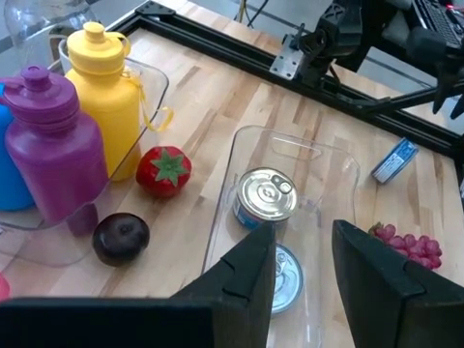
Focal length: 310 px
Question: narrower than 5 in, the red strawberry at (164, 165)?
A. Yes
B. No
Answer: A

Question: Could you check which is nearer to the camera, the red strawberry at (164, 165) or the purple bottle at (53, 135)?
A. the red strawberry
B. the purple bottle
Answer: B

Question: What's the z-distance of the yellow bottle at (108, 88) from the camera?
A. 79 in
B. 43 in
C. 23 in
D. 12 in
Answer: D

